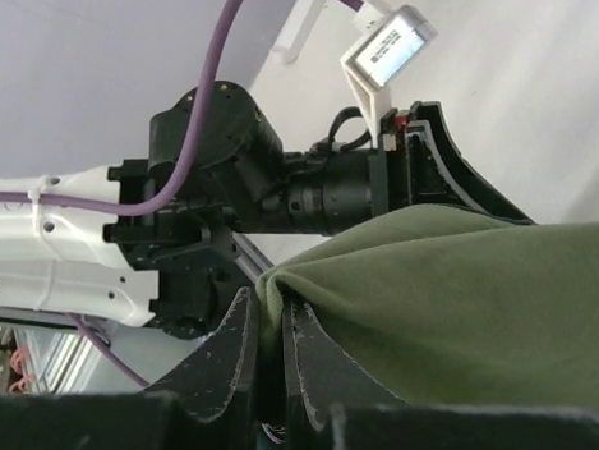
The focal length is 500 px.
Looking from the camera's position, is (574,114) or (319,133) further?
(319,133)

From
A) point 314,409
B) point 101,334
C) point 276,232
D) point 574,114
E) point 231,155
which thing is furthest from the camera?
point 101,334

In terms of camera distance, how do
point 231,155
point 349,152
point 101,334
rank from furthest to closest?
point 101,334 → point 349,152 → point 231,155

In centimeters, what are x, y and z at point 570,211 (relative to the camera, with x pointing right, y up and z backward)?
(21.3, 1.1, -39.6)

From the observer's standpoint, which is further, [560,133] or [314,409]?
[560,133]

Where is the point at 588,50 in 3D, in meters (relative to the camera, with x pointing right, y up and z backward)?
(0.239, 0.144, -0.416)

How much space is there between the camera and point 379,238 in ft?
0.546

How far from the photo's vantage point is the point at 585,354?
19.1 centimetres

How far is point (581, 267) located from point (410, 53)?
140 millimetres

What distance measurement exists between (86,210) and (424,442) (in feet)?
1.106

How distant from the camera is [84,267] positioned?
1.549 feet

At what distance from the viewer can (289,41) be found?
0.680m

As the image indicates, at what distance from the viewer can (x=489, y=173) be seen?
1.483 ft

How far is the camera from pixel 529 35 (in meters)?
0.456

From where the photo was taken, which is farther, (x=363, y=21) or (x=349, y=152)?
(x=349, y=152)

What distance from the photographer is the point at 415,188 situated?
0.920 ft

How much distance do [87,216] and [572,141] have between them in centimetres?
37.7

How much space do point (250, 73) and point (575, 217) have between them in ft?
1.825

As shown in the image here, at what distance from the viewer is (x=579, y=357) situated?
0.189 meters

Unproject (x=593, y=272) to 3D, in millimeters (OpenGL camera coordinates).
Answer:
(113, -18, -193)

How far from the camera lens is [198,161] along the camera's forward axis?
0.269 metres

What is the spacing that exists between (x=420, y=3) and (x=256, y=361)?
1.823 feet

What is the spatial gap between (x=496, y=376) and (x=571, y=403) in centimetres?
3.9
